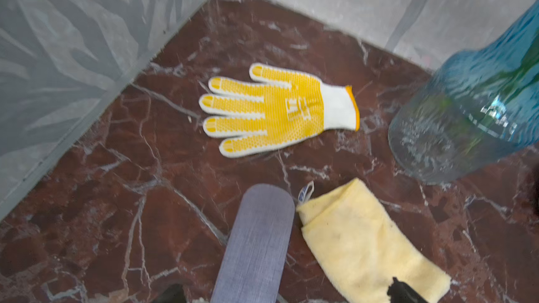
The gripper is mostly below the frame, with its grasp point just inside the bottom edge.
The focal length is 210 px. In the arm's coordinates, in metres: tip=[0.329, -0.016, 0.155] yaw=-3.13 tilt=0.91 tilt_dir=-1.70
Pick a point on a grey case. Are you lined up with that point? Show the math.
Grey case: pixel (247, 264)
Going straight down, the gripper lands at: (266, 285)
Offset right in the picture ≈ -0.018 m
Offset up in the picture ≈ 0.017 m
Picture right, in the arm's axes = (cos(yaw), sin(yaw)) = (cos(-3.13), sin(-3.13)) = (-1.000, -0.012)
Picture up, in the arm's axes = (-sin(yaw), cos(yaw)) = (0.012, -1.000)
Move = offset right × picture right + offset up × picture up = -0.018 × (-1.000, -0.012) + 0.017 × (0.012, -1.000) = (0.018, -0.017) m
New position = tip + move = (0.329, -0.016) + (0.018, -0.017) = (0.347, -0.033) m
Length of the move = √(0.018² + (-0.017)²) = 0.025 m
Lined up (within 0.02 m)? 0.025 ≥ 0.02, so no
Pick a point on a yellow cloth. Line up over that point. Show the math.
Yellow cloth: pixel (362, 241)
Going straight down, the gripper lands at: (266, 285)
Offset right in the picture ≈ 0.102 m
Offset up in the picture ≈ 0.040 m
Picture right, in the arm's axes = (cos(yaw), sin(yaw)) = (cos(-3.13), sin(-3.13)) = (-1.000, -0.012)
Picture up, in the arm's axes = (-sin(yaw), cos(yaw)) = (0.012, -1.000)
Move = offset right × picture right + offset up × picture up = 0.102 × (-1.000, -0.012) + 0.040 × (0.012, -1.000) = (-0.102, -0.041) m
New position = tip + move = (0.329, -0.016) + (-0.102, -0.041) = (0.227, -0.057) m
Length of the move = √((-0.102)² + (-0.041)²) = 0.110 m
Already lined up (within 0.02 m)? 0.110 ≥ 0.02, so no
